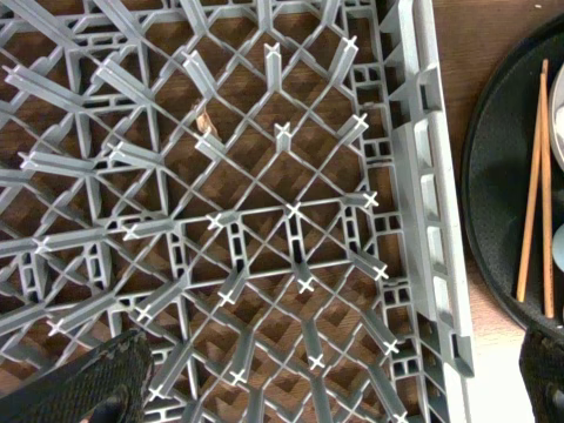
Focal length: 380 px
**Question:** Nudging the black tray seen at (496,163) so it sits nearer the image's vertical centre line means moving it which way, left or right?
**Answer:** Left.

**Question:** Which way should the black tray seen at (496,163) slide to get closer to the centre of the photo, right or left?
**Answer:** Left.

